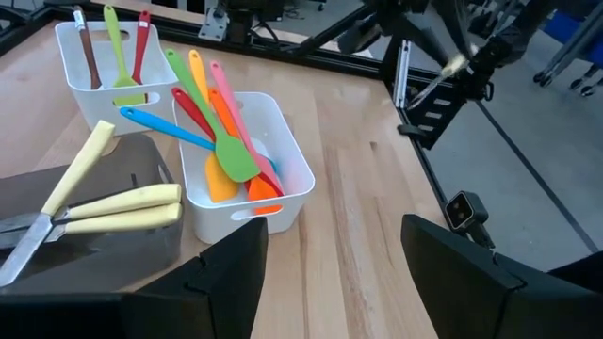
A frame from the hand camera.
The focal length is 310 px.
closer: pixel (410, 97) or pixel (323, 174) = pixel (323, 174)
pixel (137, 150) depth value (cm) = 35
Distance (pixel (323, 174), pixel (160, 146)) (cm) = 24
